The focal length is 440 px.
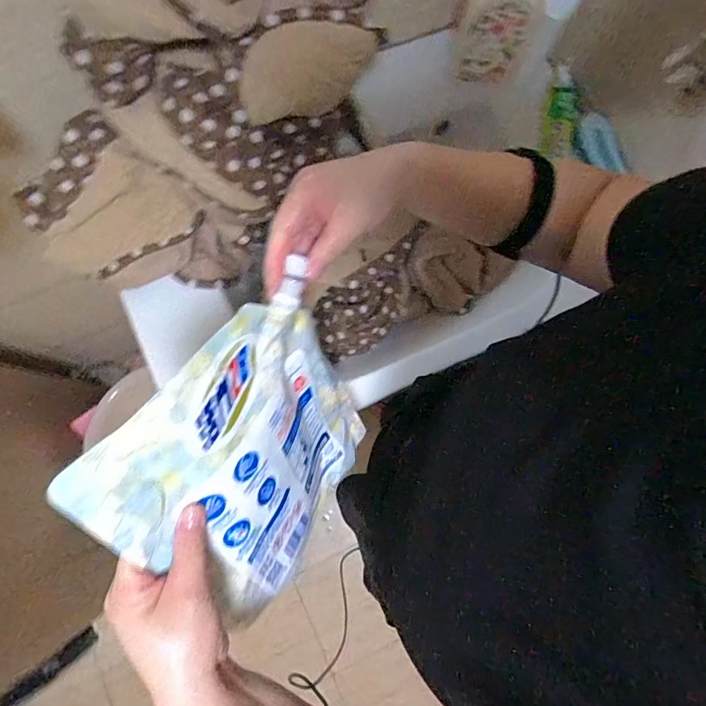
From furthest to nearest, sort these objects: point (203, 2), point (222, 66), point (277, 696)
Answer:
point (222, 66), point (203, 2), point (277, 696)

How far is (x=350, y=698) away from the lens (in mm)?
1301

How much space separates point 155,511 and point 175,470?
1.18 inches

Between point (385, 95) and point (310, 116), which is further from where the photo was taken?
point (385, 95)

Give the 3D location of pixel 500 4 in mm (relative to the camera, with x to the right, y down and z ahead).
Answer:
(203, -478, 605)

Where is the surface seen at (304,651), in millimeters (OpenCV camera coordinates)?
(-148, 906, 1340)

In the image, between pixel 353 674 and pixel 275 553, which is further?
pixel 353 674

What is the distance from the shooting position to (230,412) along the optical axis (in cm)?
31.6

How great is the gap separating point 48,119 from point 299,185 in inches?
18.34

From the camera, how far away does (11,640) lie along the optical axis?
2.275 feet

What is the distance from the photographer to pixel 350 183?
0.34 meters

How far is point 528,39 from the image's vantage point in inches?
25.73

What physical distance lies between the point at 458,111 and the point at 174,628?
2.749 feet

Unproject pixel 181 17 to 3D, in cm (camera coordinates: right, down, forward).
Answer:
(-15.5, -30.2, 39.8)

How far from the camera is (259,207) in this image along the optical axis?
0.57m

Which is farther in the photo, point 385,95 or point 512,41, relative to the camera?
point 385,95

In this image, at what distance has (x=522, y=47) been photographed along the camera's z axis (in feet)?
2.19

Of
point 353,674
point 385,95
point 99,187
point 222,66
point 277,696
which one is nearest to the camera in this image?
point 277,696

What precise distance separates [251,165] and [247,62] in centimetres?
10.6

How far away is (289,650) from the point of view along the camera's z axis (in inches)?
52.38

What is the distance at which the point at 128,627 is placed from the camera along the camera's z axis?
0.27m

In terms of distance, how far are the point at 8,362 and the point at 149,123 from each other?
2.747ft

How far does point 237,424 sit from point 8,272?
33.19 inches
